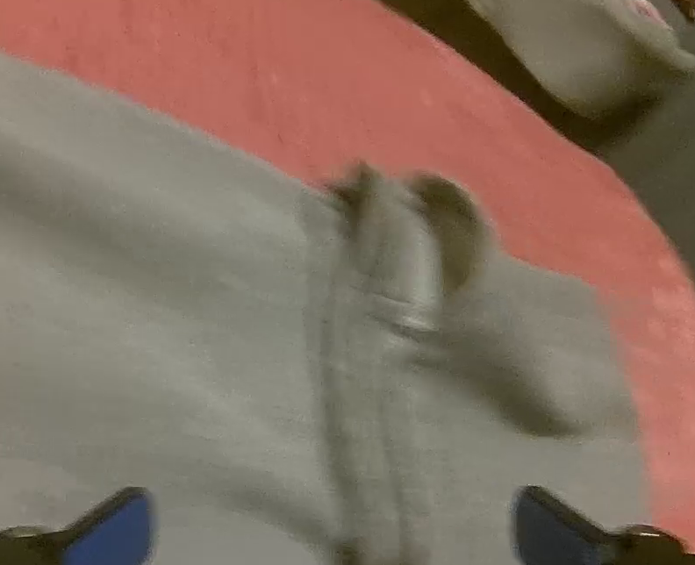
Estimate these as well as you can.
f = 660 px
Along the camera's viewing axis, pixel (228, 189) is twenty-one centimetres out.
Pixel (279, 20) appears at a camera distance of forty centimetres.
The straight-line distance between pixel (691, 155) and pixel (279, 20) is one hundred thirty-eight centimetres.
